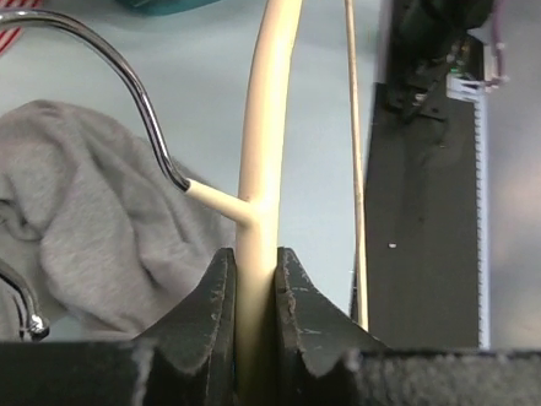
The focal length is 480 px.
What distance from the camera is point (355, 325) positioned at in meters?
0.09

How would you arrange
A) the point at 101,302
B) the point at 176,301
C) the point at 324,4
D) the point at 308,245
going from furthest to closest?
the point at 324,4, the point at 308,245, the point at 176,301, the point at 101,302

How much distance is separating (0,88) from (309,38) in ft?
1.04

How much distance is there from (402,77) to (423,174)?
0.372 ft

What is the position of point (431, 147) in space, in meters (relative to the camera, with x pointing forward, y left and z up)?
(0.498, -0.166, 0.057)

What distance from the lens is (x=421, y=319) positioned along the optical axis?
42.0cm

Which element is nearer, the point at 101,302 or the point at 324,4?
the point at 101,302

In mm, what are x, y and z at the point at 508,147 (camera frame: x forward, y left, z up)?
(518, -257, 60)

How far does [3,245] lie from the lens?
1.159ft

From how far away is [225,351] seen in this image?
0.08 metres

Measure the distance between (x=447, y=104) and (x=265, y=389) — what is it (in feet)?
1.58

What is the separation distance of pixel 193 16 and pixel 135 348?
1.728ft

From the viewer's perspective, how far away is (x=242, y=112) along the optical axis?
0.48 meters

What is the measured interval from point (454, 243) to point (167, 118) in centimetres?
29.9

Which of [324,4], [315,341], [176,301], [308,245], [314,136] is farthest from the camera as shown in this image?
[324,4]

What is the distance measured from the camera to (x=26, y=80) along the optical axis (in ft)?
1.47

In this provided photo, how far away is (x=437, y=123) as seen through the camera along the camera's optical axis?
0.51m

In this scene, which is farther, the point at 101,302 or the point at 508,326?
the point at 508,326

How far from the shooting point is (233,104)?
478mm

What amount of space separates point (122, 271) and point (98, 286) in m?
0.02

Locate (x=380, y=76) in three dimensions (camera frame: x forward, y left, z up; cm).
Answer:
(52.9, -12.2, 13.9)

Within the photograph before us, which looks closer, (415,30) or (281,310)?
(281,310)

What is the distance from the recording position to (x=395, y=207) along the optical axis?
46.2 cm
